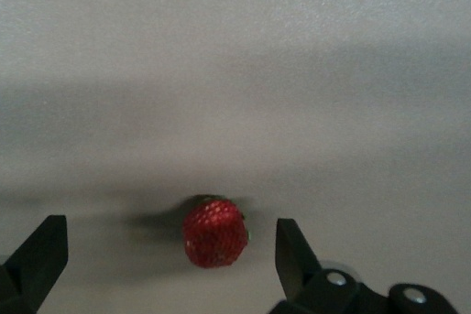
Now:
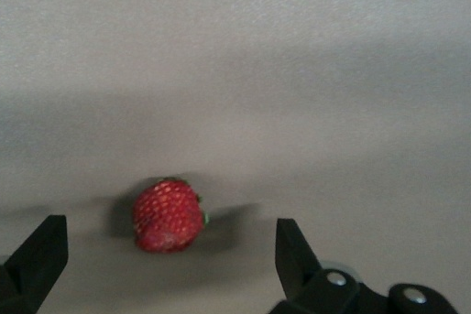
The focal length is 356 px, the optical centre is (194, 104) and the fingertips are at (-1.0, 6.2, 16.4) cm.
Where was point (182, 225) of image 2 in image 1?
[231, 243]
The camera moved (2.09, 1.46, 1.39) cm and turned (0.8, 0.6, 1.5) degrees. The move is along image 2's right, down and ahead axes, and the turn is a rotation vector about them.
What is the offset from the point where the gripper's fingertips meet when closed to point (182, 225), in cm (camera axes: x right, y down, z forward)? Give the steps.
Same point in image 1: (231, 243)
Lens distortion: small
With the camera's turn undone = (231, 243) rotated by (-0.8, -0.6, -1.5) degrees = (231, 248)
Disparity in x = 231 - 182 = 49 px
Pixels from centre = 231 - 194 = 37 px
Depth = (focal length * move right - pixels from centre * move ahead) / disparity = (356 * 2.09 - 37 * 1.39) / 49 = (744.04 - 51.43) / 49 = 692.61 / 49 = 14.1 cm
Right of the camera = (x - centre x) * depth / focal length = (182 - 194) * 14.1 / 356 = -0.5 cm
Down from the camera = (y - centre y) * depth / focal length = (225 - 104) * 14.1 / 356 = 4.8 cm
Offset = (right, down, depth) - fingertips = (-0.5, 4.8, 14.1) - (-1.0, 6.2, 16.4) = (0.5, -1.4, -2.3) cm
Would the fingertips close on that exact spot? maybe
